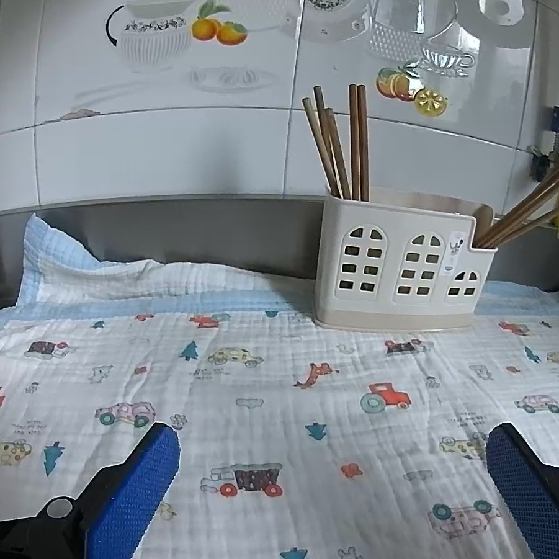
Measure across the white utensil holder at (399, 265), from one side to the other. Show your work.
Physical size ≈ 15.5 cm
Edges: (399, 331), (413, 193)
Size in pixels = √((413 − 399)² + (331 − 193)²) = 139 px
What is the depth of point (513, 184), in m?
0.515
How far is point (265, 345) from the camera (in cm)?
37.3
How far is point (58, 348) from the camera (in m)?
0.316
